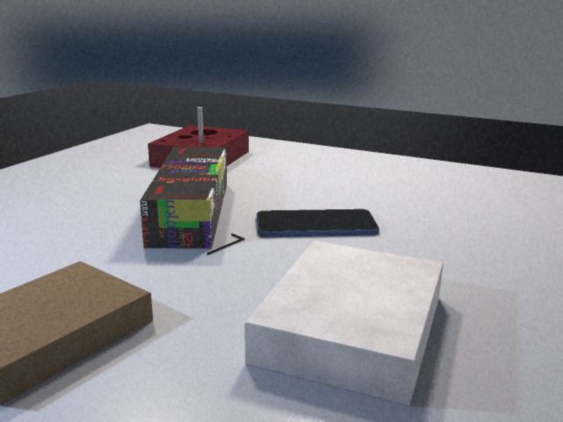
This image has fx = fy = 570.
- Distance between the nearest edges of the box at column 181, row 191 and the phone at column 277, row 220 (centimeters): 5
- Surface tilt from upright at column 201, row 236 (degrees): 0
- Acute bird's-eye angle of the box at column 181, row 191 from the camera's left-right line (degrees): 89
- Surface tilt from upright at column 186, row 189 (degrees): 90
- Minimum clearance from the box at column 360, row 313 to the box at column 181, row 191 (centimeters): 14
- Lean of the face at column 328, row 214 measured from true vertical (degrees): 90
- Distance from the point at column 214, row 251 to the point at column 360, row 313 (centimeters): 26
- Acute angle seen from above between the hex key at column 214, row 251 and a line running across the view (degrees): 48
